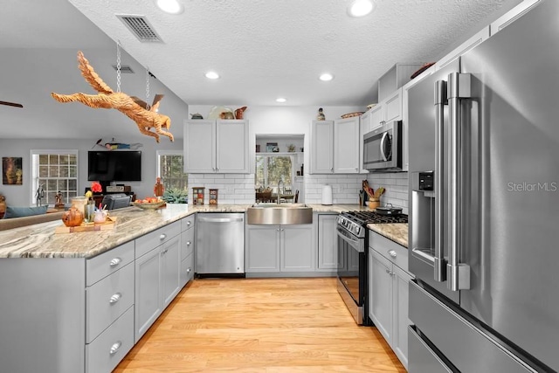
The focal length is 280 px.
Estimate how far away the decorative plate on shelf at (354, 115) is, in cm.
378.1
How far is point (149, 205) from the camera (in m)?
3.342
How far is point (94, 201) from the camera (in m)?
2.090
